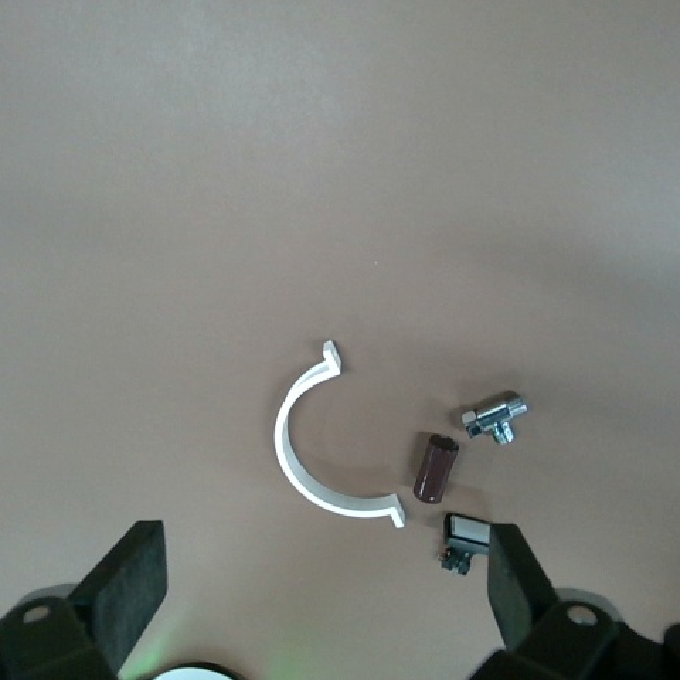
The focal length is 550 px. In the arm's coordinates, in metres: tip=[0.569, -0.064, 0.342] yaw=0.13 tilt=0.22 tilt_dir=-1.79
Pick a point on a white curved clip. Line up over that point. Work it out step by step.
White curved clip: pixel (349, 506)
Where the gripper would land: (378, 304)
Gap right in the image ≈ -0.031 m
Gap up in the image ≈ -0.204 m
Image right, in the arm's axes = (cos(yaw), sin(yaw)) = (cos(0.13), sin(0.13)) = (0.992, 0.130)
Image up, in the arm's axes = (-sin(yaw), cos(yaw)) = (-0.130, 0.992)
Move = gap right × image right + gap up × image up = -0.031 × (0.992, 0.130) + (-0.204) × (-0.130, 0.992) = (-0.004, -0.206) m
Target = tip + move = (0.569, -0.064) + (-0.004, -0.206) = (0.565, -0.270) m
Length of the move = √((-0.004)² + (-0.206)²) = 0.206 m
Lined up before moving (within 0.02 m)? 0.206 ≥ 0.02, so no
